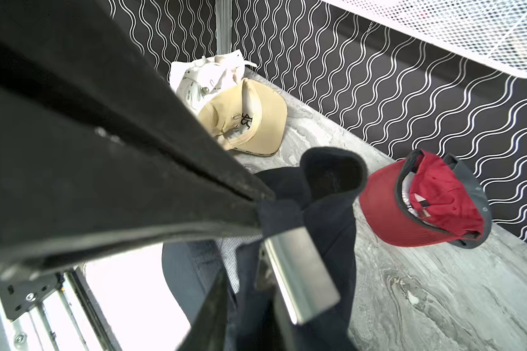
The red cap is approximately 21.9 cm in width.
From the lens, the red cap is about 46.4 cm away.
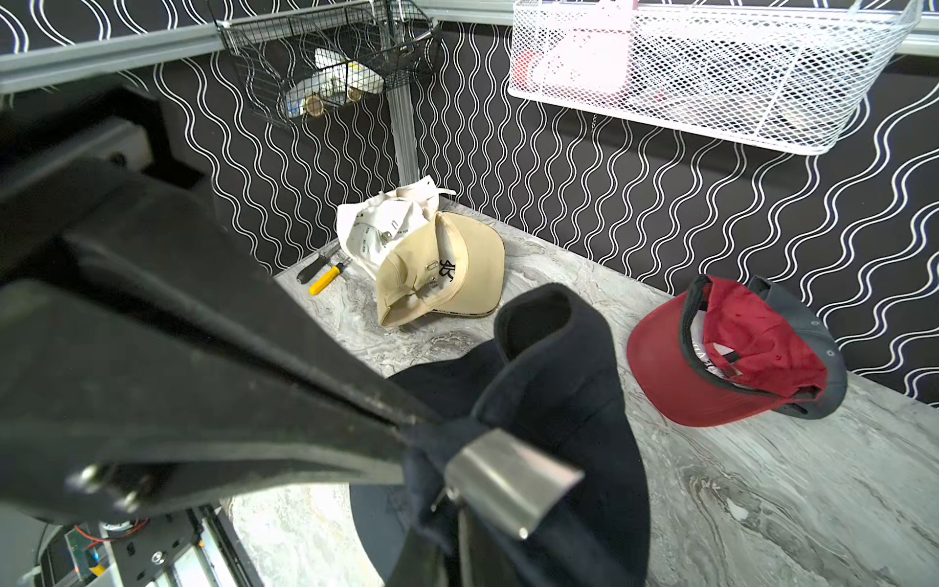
From the lens, the red cap is about 46.1 cm away.
